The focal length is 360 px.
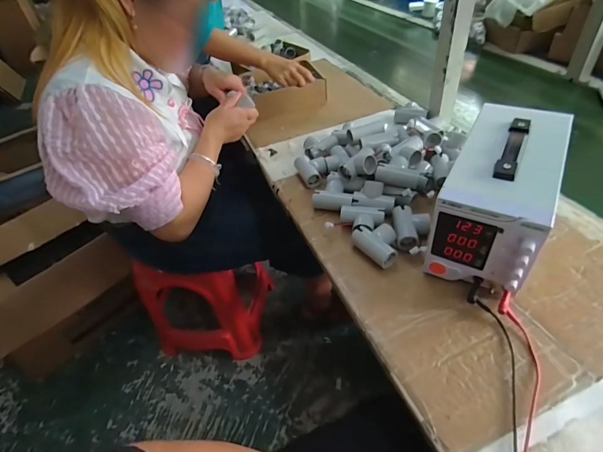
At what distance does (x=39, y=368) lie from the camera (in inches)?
52.66

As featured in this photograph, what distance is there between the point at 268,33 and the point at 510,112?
1297mm

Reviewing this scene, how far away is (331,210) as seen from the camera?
660 millimetres

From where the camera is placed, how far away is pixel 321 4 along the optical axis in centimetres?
240.4

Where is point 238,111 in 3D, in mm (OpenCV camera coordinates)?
(-140, -255, 805)

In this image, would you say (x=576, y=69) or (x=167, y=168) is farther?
(x=576, y=69)

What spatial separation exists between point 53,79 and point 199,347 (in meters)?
0.969

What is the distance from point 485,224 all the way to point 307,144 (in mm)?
462

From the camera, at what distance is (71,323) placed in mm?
1333

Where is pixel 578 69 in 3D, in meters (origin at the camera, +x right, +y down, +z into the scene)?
(0.730, -0.412, 0.953)

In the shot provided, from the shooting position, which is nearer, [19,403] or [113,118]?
[113,118]

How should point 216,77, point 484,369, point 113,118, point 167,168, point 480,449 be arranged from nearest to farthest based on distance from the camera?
point 480,449 < point 484,369 < point 113,118 < point 167,168 < point 216,77

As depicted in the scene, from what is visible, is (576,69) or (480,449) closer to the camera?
(480,449)

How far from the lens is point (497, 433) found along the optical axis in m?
0.389

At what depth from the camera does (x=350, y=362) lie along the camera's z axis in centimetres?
123.8

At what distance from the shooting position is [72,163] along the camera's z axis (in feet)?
1.957

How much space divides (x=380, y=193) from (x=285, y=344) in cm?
82.9

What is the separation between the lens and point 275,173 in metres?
0.793

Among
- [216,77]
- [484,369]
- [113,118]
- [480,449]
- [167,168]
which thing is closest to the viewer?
[480,449]

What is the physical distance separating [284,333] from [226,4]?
170.9 cm

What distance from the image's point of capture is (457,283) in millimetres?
527

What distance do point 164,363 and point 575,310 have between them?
1.249 m

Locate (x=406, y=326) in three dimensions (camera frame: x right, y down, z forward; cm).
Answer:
(14.3, 13.7, 49.4)
